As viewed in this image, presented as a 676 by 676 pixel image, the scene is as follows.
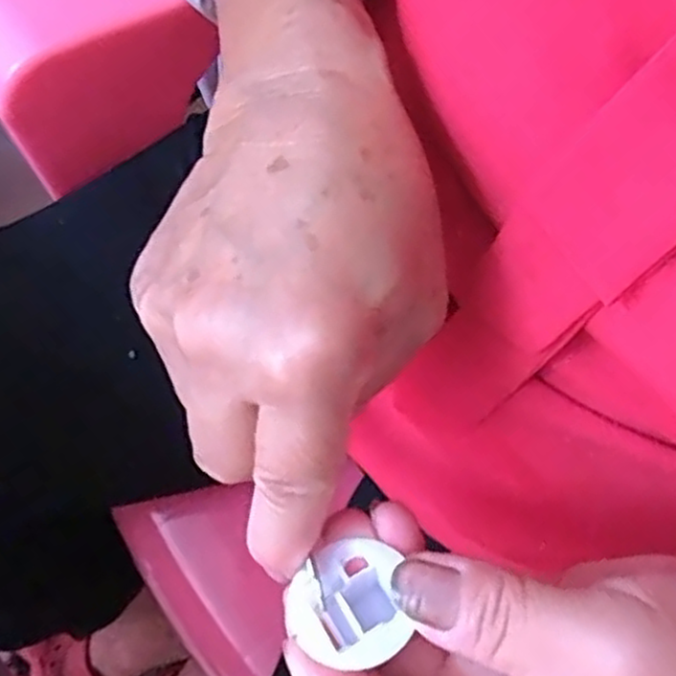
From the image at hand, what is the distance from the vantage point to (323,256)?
16.5 cm

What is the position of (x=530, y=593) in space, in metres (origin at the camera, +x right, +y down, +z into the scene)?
(0.045, 0.058, 0.176)

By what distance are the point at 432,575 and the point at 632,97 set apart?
0.406ft

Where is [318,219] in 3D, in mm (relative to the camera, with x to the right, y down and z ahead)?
(-4, -28, 168)

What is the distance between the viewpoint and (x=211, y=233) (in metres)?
0.179

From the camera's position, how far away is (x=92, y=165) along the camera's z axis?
390 mm

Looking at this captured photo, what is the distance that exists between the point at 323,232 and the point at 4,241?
279 millimetres

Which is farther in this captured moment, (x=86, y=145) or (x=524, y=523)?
(x=86, y=145)

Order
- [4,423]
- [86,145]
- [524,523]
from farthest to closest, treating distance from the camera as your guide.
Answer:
[4,423] > [86,145] > [524,523]

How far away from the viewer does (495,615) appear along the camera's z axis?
177 millimetres

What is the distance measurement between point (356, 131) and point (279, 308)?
49mm

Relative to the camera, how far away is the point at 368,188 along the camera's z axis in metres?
0.171

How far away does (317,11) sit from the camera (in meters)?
0.193

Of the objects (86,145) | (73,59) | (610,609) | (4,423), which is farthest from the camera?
(4,423)

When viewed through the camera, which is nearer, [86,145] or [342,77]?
[342,77]

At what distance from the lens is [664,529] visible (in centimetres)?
23.9

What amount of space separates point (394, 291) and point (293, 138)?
0.150ft

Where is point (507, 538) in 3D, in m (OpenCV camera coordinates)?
(0.062, 0.071, 0.273)

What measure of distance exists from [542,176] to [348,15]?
0.069m

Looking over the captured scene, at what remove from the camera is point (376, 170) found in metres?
0.173

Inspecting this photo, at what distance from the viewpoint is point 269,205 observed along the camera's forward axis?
0.172 m

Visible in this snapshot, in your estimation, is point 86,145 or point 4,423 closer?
point 86,145
